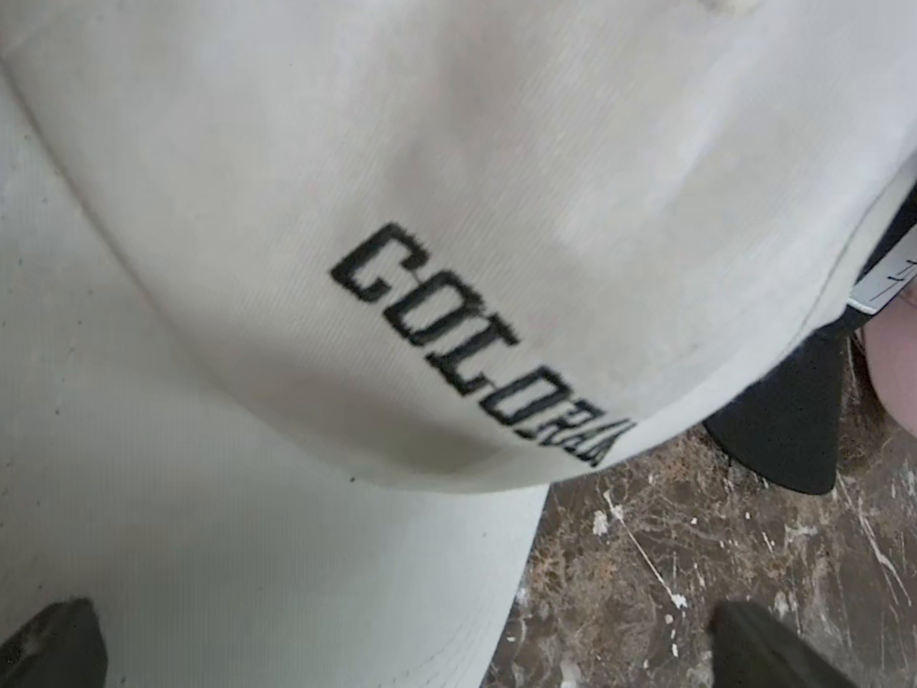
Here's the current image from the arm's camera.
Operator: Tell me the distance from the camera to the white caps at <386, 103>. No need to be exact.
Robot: 8 centimetres.
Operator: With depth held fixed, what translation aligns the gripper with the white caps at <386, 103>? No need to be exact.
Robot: 0 centimetres left; 7 centimetres up.
